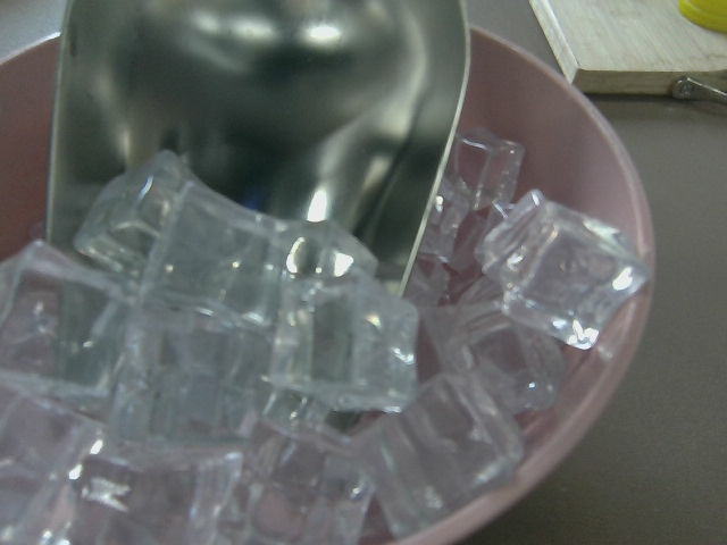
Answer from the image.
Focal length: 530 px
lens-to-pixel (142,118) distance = 14.7 cm
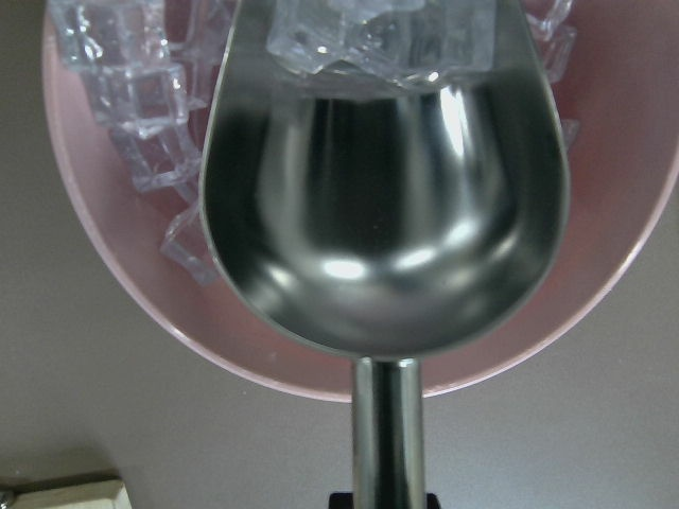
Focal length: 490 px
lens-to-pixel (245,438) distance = 28.6 cm
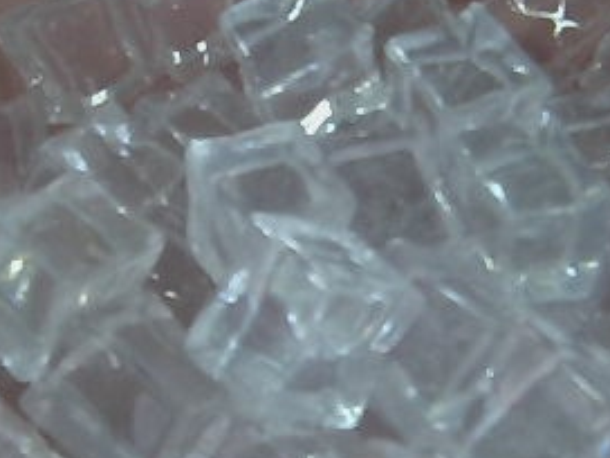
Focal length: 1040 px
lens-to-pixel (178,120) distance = 22.6 cm
